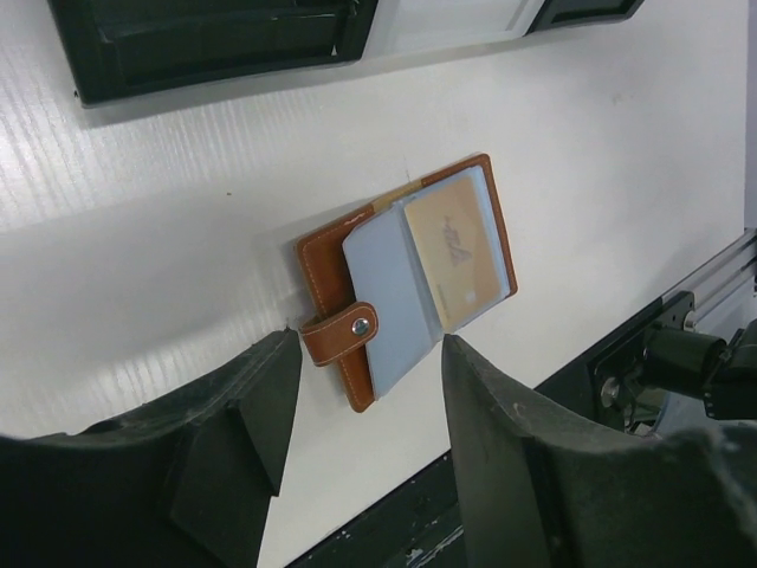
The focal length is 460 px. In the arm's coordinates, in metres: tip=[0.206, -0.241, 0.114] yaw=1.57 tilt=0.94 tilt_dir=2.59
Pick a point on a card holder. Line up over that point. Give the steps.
Card holder: at (345, 322)
Where the gripper would land: (258, 297)
Gap right in the picture ≈ 0.028 m
Gap up in the picture ≈ -0.009 m
Picture right, in the arm's axes = (cos(yaw), sin(yaw)) = (cos(1.57), sin(1.57)) = (0.001, 1.000)
Picture up, in the arm's axes = (-sin(yaw), cos(yaw)) = (-1.000, 0.001)
Move = gap right · picture right + gap up · picture up = 0.028 · (0.001, 1.000) + (-0.009) · (-1.000, 0.001) = (0.009, 0.028) m
New position = tip + move = (0.206, -0.241) + (0.009, 0.028) = (0.215, -0.213) m
Distance to move = √(0.009² + 0.028²) = 0.029 m
Lined up already (within 0.02 m)? 0.029 ≥ 0.02, so no
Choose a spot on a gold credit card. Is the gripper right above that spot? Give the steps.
Gold credit card: at (445, 221)
Where the gripper would land: (258, 297)
Gap right in the picture ≈ 0.115 m
Gap up in the picture ≈ 0.039 m
Picture right, in the arm's axes = (cos(yaw), sin(yaw)) = (cos(1.57), sin(1.57)) = (0.001, 1.000)
Picture up, in the arm's axes = (-sin(yaw), cos(yaw)) = (-1.000, 0.001)
Move = gap right · picture right + gap up · picture up = 0.115 · (0.001, 1.000) + 0.039 · (-1.000, 0.001) = (-0.039, 0.115) m
New position = tip + move = (0.206, -0.241) + (-0.039, 0.115) = (0.167, -0.126) m
Distance to move = √((-0.039)² + 0.115²) = 0.121 m
Lined up (within 0.02 m)? 0.121 ≥ 0.02, so no
